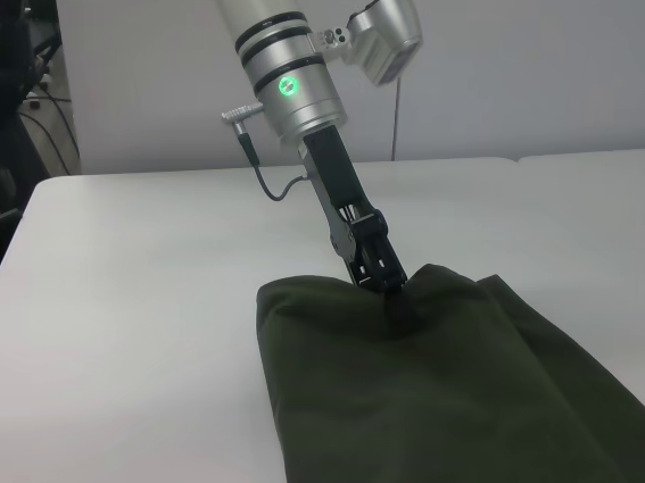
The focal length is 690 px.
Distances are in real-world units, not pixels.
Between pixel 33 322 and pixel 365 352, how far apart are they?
0.865ft

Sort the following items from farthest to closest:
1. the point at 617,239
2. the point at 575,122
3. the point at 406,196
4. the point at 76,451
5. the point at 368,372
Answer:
the point at 575,122 > the point at 406,196 > the point at 617,239 > the point at 368,372 > the point at 76,451

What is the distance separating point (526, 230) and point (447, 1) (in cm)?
31.5

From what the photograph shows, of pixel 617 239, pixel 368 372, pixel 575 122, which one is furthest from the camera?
pixel 575 122

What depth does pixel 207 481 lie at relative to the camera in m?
0.404

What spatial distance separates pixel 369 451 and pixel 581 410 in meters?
0.152

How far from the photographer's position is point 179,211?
74.9 centimetres

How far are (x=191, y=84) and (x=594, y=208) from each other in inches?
19.44

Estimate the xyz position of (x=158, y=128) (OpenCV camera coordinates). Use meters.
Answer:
(-0.204, -0.140, 0.864)

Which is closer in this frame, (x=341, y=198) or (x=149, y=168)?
(x=341, y=198)

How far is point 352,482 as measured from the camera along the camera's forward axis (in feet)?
1.297

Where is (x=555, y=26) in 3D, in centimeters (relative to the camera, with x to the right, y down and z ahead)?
(29.6, -27.3, 88.6)

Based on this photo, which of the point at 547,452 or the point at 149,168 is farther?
the point at 149,168

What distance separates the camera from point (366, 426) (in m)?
0.438

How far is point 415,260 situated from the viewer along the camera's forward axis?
0.658 m

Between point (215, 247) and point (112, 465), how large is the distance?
29.2cm

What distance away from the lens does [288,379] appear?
477 mm

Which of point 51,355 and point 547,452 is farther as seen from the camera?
point 51,355

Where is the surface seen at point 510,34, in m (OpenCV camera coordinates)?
(0.238, -0.262, 0.882)

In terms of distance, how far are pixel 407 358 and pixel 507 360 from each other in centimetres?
7.3

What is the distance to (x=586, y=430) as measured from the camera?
0.443 metres

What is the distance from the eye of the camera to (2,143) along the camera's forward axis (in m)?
1.513

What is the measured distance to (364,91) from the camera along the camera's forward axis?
88.8 cm
